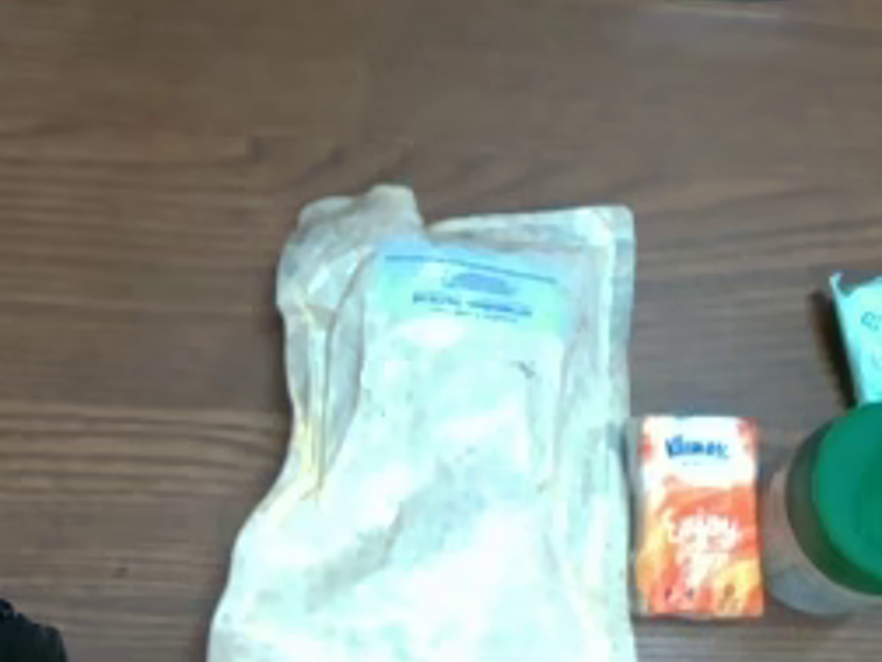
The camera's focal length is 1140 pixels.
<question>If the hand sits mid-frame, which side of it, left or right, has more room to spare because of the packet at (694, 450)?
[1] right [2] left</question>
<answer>2</answer>
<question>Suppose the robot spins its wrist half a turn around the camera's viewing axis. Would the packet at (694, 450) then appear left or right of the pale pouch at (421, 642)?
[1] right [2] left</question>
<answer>2</answer>
